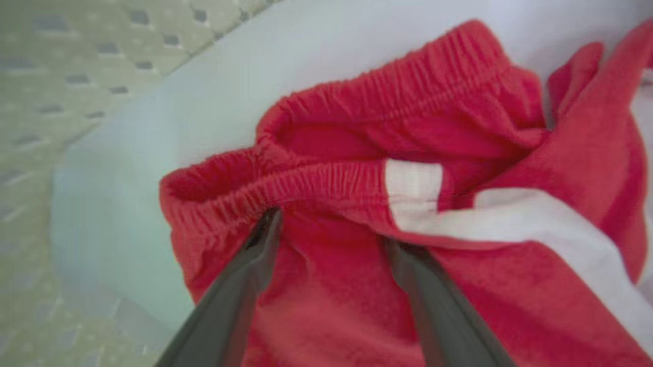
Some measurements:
In terms of distance to the camera, between the spot at [456, 354] and the spot at [342, 136] the larger belongs to the spot at [342, 136].
The spot at [458, 339] sits 5.7 centimetres from the camera.
The distance between the camera and the spot at [475, 328] comes out to 5.7 centimetres.
The real-world distance between the spot at [475, 328] and the spot at [342, 136] is approximately 7.5 centimetres.
